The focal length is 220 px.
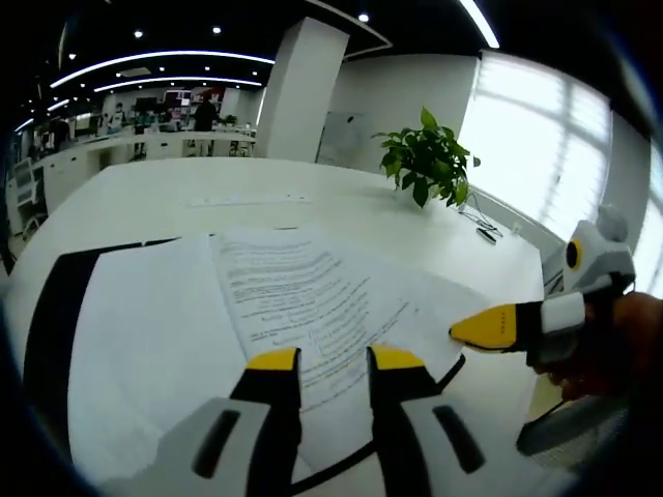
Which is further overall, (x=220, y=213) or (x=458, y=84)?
(x=458, y=84)

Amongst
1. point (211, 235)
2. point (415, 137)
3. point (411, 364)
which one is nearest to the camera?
point (411, 364)

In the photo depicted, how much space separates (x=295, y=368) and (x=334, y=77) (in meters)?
3.212

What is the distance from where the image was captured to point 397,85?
2336 mm

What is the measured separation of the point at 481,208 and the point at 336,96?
10.034 feet

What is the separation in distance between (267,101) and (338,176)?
7.648 ft

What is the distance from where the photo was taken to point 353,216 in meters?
0.499

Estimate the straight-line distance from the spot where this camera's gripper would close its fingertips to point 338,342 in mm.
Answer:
67

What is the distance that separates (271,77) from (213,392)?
3334mm

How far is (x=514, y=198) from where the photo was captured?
157.6 cm

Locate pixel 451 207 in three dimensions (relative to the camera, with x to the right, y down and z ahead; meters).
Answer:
(0.658, -0.230, 1.085)

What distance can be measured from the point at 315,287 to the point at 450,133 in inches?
32.61

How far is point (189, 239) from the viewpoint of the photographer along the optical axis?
255 mm

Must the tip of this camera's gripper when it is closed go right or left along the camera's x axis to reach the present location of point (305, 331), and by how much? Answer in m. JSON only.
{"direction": "left", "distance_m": 0.029}

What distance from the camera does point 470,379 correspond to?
0.548 ft

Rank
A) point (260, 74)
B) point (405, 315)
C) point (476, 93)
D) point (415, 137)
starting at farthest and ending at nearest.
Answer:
point (260, 74) → point (476, 93) → point (415, 137) → point (405, 315)

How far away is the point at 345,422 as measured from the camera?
113mm

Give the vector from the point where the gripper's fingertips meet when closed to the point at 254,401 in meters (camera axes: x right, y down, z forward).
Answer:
(-0.031, -0.006, -0.057)

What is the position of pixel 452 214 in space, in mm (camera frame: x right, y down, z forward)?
(547, -156, 896)

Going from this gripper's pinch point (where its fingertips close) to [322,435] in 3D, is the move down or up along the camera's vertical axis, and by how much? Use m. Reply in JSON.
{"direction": "down", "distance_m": 0.063}

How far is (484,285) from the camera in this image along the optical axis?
36.2 cm

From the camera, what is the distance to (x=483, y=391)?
151mm

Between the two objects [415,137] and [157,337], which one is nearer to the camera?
[157,337]

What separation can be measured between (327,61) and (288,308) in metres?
3.127

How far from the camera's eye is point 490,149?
5.442 feet

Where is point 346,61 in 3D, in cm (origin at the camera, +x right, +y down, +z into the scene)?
(23.8, -351.8, 297.8)

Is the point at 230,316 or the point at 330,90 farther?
the point at 330,90
